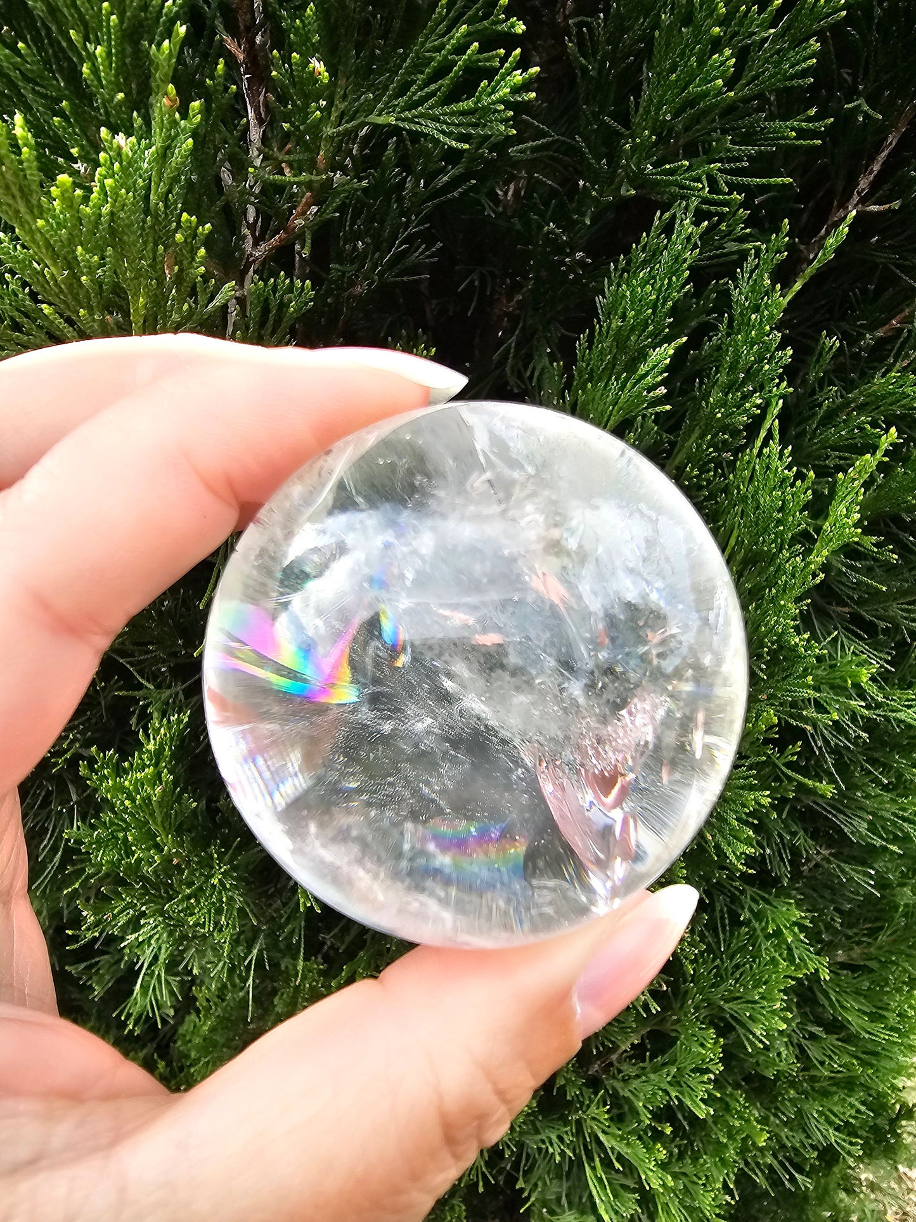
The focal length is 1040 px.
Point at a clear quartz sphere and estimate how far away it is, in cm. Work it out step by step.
Position in the image: (475, 673)
Opposite edges: (277, 857), (677, 490)
Size in pixels = √((677 - 277)² + (857 - 490)²) = 543 px
Physical size ≈ 6.1 cm
Distance from the camera = focal length × physical size / size in pixels = 1040 × 6.1 / 543 = 11.7 cm
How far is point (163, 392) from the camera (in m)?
0.140
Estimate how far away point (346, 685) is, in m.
0.118
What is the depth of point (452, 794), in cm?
11.6
